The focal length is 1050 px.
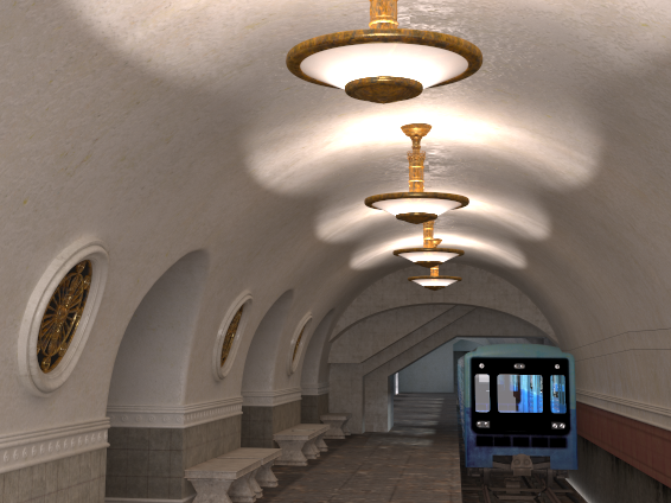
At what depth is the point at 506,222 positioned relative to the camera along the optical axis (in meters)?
15.7

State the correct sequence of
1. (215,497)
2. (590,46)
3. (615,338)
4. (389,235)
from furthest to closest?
(389,235), (615,338), (215,497), (590,46)

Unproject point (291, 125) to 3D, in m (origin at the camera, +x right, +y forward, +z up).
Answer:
(-0.39, 9.14, 1.10)

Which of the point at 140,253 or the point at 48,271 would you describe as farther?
the point at 140,253

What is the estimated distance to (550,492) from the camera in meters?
21.5

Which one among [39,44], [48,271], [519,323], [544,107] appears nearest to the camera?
[39,44]

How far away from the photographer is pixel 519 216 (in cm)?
1462

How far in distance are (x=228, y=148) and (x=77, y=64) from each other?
3.09 m

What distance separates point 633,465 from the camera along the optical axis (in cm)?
1535

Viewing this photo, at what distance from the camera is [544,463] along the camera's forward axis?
21.8m

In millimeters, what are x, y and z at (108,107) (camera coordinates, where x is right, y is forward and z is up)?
(-1421, 6509, 901)

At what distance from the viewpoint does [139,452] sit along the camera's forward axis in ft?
39.5

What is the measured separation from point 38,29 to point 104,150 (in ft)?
6.10

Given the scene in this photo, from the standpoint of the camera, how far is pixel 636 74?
6.81m

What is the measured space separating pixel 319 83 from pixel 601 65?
231 centimetres

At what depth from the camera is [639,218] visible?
10.1 meters

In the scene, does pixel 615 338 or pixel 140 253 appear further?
pixel 615 338

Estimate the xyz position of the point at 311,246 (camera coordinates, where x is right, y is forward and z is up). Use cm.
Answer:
(-35, 1525, 8)

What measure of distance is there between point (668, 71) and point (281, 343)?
1236cm

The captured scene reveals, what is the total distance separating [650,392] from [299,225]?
16.5 feet

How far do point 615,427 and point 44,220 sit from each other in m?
12.3

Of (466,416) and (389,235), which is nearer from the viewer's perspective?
(389,235)

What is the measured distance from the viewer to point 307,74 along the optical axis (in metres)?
5.48
